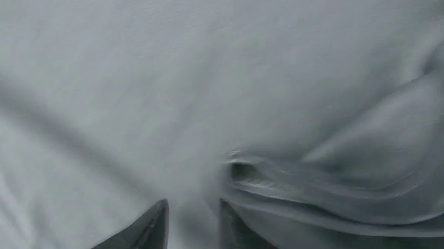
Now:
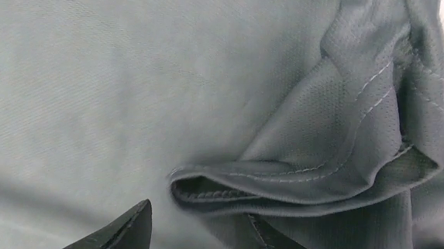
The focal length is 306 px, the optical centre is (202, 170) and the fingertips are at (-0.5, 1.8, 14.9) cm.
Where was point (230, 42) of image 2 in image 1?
[329, 39]
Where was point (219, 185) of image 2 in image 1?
[271, 179]
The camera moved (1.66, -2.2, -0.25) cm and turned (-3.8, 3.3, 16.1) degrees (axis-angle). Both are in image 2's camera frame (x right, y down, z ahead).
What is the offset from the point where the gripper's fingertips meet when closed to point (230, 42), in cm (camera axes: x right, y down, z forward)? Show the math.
Match in image 1: (329, 39)
Lens distortion: small
With the camera's turn undone = (329, 39) rotated by (3.8, -3.3, -16.1) degrees = (269, -11)
Disparity in y = -11 - 42 = -53 px
Pixels from centre = -11 - 170 = -181 px
Depth = (focal length * move down - pixels from centre * move ahead) / disparity = (306 * (-2.2) - (-181) * (-0.25)) / (-53) = (-673.2 - 45.25) / (-53) = -718.45 / (-53) = 13.6 cm
Right of the camera = (x - centre x) * depth / focal length = (230 - 202) * 13.6 / 306 = 1.2 cm
Down from the camera = (y - centre y) * depth / focal length = (42 - 170) * 13.6 / 306 = -5.7 cm
Offset = (right, down, depth) - fingertips = (1.2, -5.7, 13.6) - (-0.5, 1.8, 14.9) = (1.7, -7.5, -1.3) cm
Between the fingers? no
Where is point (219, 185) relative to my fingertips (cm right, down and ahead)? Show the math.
Match in image 1: (271, 179)
Lens distortion: small
With the camera's turn undone = (271, 179) rotated by (3.8, -3.3, -16.1) degrees = (250, 142)
Disparity in y = 142 - 185 = -43 px
Pixels from centre = 142 - 170 = -28 px
Depth = (focal length * move down - pixels from centre * move ahead) / disparity = (306 * (-2.2) - (-28) * (-0.25)) / (-43) = (-673.2 - 7) / (-43) = -680.2 / (-43) = 15.8 cm
Right of the camera = (x - centre x) * depth / focal length = (219 - 202) * 15.8 / 306 = 0.9 cm
Down from the camera = (y - centre y) * depth / focal length = (185 - 170) * 15.8 / 306 = 0.8 cm
Offset = (right, down, depth) - fingertips = (0.9, 0.8, 15.8) - (-0.5, 1.8, 14.9) = (1.4, -1.0, 0.9) cm
Between the fingers? maybe
